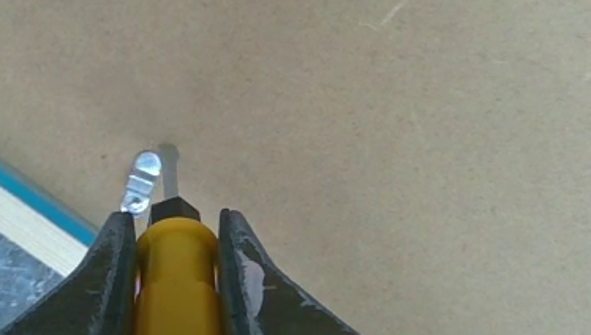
- depth from camera for pixel x=190, y=92
No need to be exact. Tell me briefly.
- Roughly 20 centimeters from the viewpoint.
- Could you check which is nearer to the camera, pixel x=572, y=193 or pixel x=111, y=319? Tell me briefly.
- Pixel x=111, y=319 is closer.
- Let me know the depth of pixel x=3, y=56. No need to be exact. Tell me briefly.
- Pixel x=3, y=56 sits about 20 centimeters away.
- Give the depth of pixel x=217, y=70 relative to the camera. No need to be exact. Tell me briefly.
- Somewhere near 20 centimeters.
